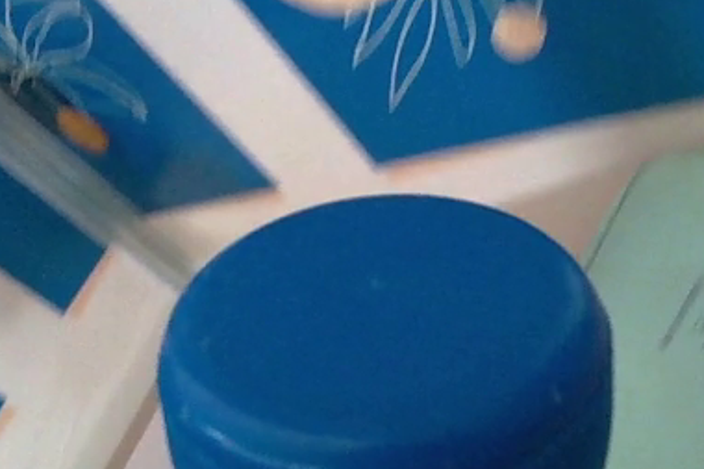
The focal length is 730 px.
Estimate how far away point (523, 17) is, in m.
0.461
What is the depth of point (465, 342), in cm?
6.4
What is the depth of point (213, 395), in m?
0.062
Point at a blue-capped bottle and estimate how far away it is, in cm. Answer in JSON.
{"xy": [388, 364], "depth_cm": 6.3}
